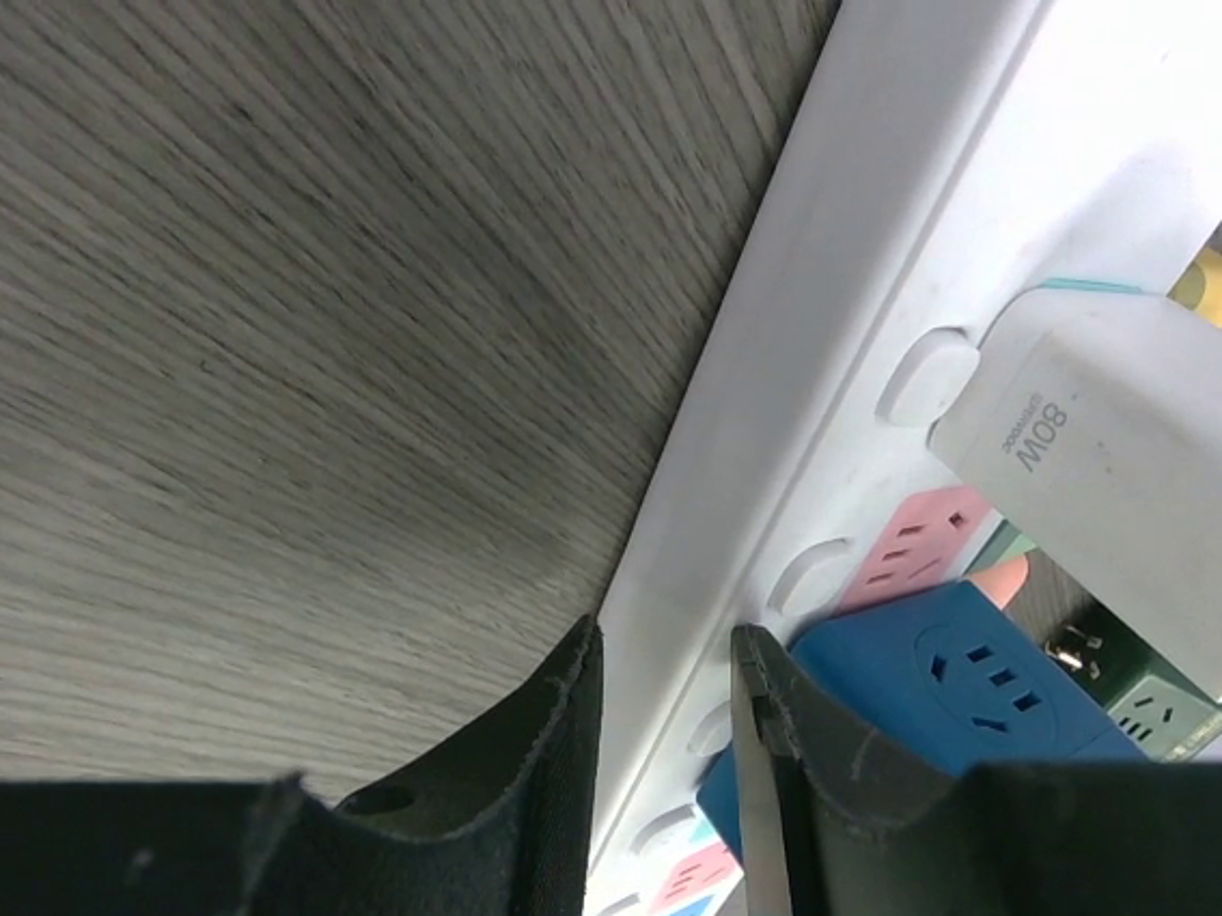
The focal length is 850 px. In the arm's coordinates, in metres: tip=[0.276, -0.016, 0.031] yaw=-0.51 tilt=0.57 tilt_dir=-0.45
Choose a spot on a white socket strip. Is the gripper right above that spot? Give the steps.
White socket strip: at (986, 149)
Where the gripper would land: (666, 620)
Offset right in the image ≈ 0.037 m
Offset up in the image ≈ 0.081 m
Image right, in the arm's axes = (cos(yaw), sin(yaw)) = (cos(-0.51), sin(-0.51)) = (0.873, -0.488)
Image up, in the arm's axes = (-sin(yaw), cos(yaw)) = (0.488, 0.873)
Move = offset right × image right + offset up × image up = 0.037 × (0.873, -0.488) + 0.081 × (0.488, 0.873) = (0.072, 0.053) m
Target = tip + move = (0.276, -0.016) + (0.072, 0.053) = (0.348, 0.037) m
Length of the move = √(0.072² + 0.053²) = 0.089 m
Lined up (within 0.02 m)? 0.089 ≥ 0.02, so no
